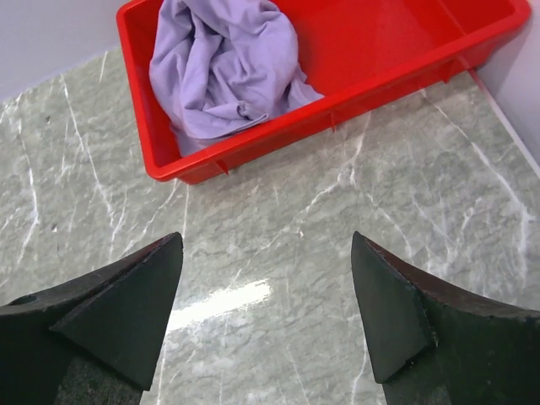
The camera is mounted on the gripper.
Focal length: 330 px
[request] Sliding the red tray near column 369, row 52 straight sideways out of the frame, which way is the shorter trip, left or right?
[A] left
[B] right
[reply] B
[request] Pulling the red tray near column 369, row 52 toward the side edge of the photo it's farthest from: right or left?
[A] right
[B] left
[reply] B
